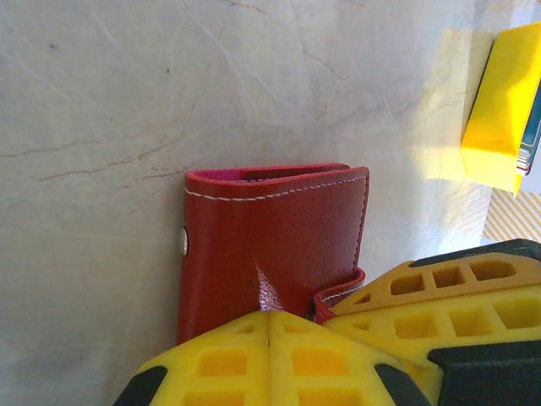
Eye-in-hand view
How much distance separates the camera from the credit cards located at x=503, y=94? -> 25.9 cm.
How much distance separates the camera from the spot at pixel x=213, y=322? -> 8.0 cm.
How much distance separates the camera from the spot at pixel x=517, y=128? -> 24.4 cm.
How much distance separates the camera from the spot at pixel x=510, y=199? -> 52.8 cm.
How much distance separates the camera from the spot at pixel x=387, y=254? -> 19.6 cm.
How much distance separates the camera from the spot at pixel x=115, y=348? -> 7.4 cm.
